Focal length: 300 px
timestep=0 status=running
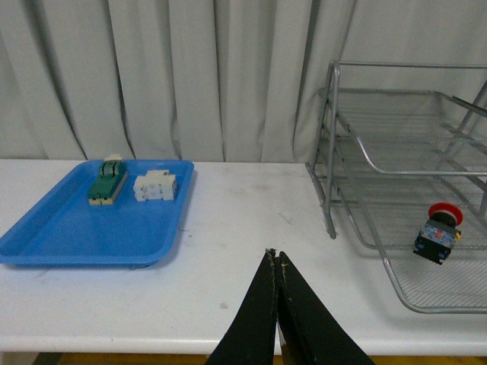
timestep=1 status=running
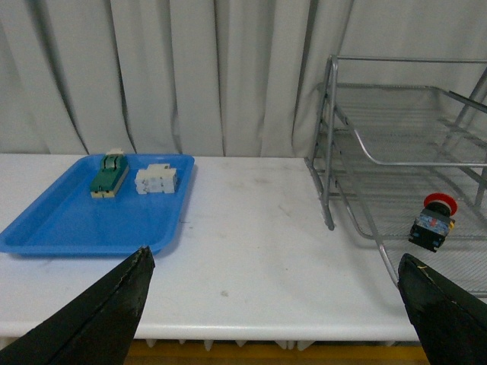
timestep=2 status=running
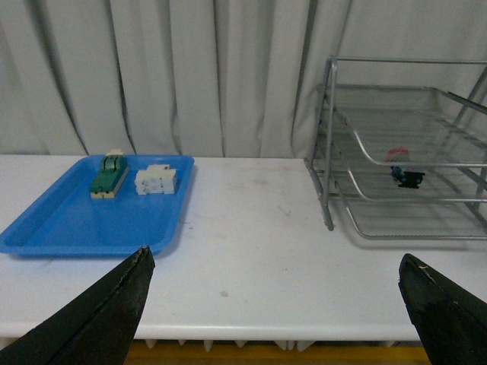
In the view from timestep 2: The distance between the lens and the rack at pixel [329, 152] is 0.55 metres.
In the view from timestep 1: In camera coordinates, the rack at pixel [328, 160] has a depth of 0.56 metres.
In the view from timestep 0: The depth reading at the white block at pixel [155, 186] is 0.60 metres.
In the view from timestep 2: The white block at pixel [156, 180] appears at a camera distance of 0.61 metres.
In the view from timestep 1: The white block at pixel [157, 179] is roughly 0.08 metres across.
